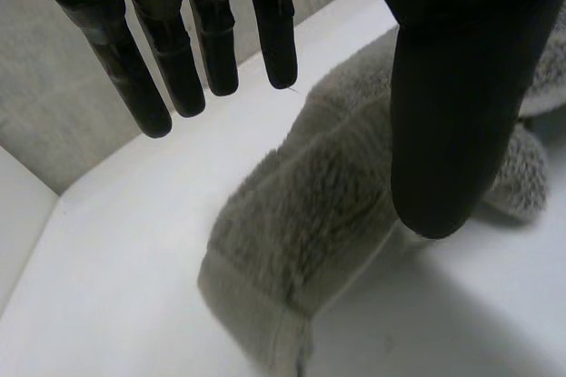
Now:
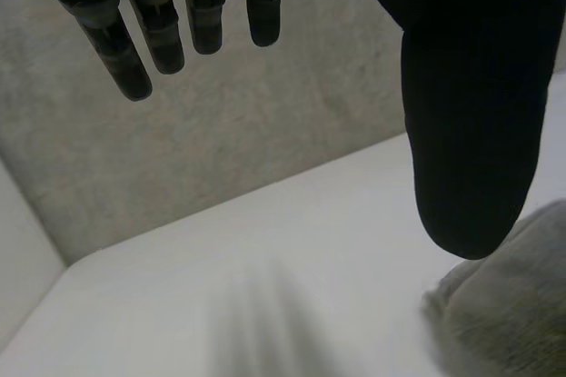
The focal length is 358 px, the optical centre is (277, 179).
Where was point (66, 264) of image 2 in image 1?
[58, 193]
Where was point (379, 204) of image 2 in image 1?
[387, 18]
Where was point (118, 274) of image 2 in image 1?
[118, 178]
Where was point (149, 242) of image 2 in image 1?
[140, 144]
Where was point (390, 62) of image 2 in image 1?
out of view
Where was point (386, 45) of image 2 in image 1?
out of view
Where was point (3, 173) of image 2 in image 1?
out of view
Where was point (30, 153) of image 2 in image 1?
out of view
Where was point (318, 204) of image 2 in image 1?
[316, 46]
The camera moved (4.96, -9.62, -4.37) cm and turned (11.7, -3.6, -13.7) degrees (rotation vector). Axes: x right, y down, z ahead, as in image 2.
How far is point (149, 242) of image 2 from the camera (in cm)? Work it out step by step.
Same point in image 1: (140, 144)
Lens distortion: small
Without the rotation = (140, 144) rotated by (-11.7, 3.6, 13.7) degrees = (169, 189)
Disparity in y = 189 − 242 = -53 px
Pixels from centre = 189 − 179 = 10 px
Depth = (focal length × move down − pixels from centre × move ahead) / disparity = (358 × (-9.62) − 10 × (-4.37)) / (-53) = (-3443.96 − (-43.7)) / (-53) = -3400.26 / (-53) = 64.2 cm
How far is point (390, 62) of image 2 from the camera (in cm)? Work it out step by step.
Same point in image 1: out of view, so can't triangulate
Depth ≈ 68.5 cm
